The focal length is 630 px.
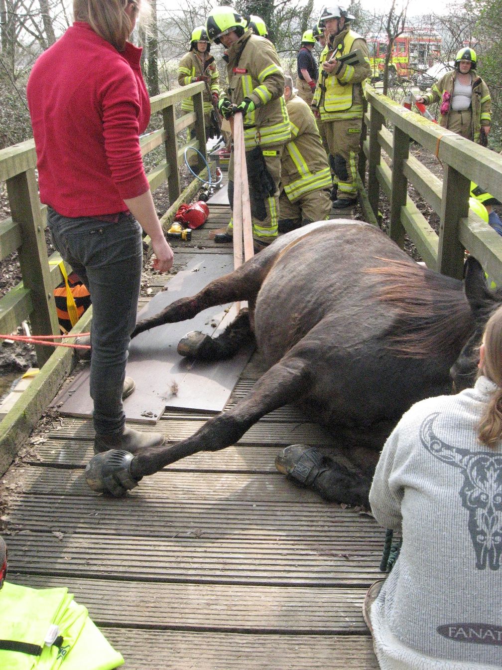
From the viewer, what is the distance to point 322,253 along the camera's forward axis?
3396 mm

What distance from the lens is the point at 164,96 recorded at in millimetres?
6039

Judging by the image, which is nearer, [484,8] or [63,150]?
[63,150]

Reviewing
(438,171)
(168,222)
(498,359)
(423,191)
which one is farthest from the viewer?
(438,171)

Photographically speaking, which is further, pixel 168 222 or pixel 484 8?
pixel 484 8

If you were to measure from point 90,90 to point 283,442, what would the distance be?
1709mm

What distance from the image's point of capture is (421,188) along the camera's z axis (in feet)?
13.1

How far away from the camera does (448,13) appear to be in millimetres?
14992

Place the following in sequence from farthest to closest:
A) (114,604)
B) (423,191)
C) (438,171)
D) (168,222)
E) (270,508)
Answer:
(438,171)
(168,222)
(423,191)
(270,508)
(114,604)

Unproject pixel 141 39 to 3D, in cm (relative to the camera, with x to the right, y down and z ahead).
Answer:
(-242, -655, 1400)

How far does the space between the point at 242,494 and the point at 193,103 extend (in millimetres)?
7021

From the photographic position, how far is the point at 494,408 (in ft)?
4.49

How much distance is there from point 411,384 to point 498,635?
114 centimetres

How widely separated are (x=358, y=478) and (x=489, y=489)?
1.20 metres

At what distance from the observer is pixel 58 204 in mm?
2334

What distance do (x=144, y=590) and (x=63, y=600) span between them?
289 mm

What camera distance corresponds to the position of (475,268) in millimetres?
2236

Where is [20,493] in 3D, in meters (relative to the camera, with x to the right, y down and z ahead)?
(-0.95, 0.65, 2.61)

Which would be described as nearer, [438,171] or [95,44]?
[95,44]

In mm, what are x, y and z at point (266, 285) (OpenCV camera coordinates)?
(86, -276, 3557)

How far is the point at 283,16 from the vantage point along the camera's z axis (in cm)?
1514

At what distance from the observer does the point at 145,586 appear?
2125 millimetres

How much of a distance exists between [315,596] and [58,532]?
39.2 inches
